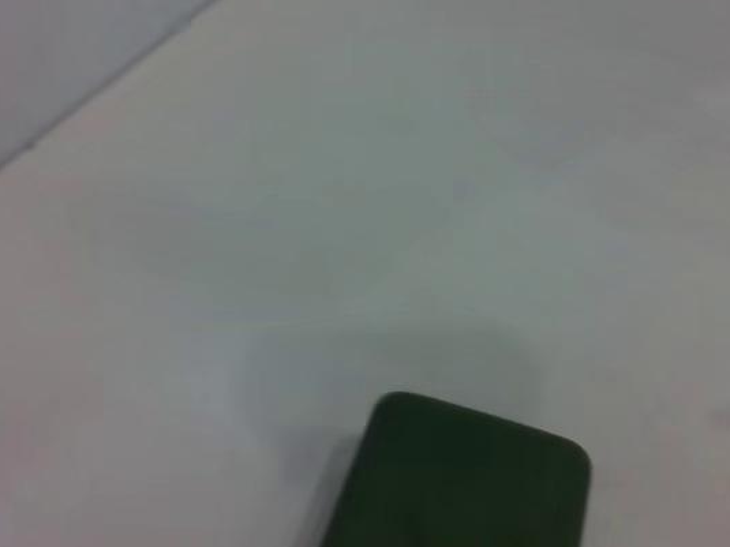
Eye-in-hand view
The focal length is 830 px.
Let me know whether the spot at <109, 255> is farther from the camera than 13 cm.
Yes.

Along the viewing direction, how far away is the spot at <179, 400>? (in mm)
274 mm from the camera.

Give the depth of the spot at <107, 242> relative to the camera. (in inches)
The spot at <107, 242> sits about 12.5 in away.

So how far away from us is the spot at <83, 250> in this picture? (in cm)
31.5 cm, roughly.

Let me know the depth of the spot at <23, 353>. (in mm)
285 mm from the camera.

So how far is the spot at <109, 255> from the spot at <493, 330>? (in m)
Around 0.146 m, point to point.

